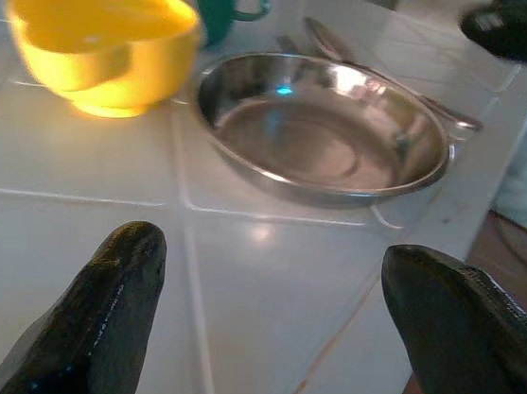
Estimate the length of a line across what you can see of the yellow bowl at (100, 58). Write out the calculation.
Physical size ≈ 9.3 cm
Edges: (23, 58), (193, 58)
Apparent size = 193 - 23 = 170 px
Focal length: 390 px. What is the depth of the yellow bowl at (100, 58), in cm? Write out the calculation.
Depth = focal length * physical size / apparent size = 390 * 9.3 / 170 = 21.3 cm
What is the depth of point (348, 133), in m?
0.265
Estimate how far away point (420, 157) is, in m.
0.245
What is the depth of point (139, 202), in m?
0.191
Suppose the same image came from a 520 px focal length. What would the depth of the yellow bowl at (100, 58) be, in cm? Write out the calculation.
Depth = focal length * physical size / apparent size = 520 * 9.3 / 170 = 28.4 cm
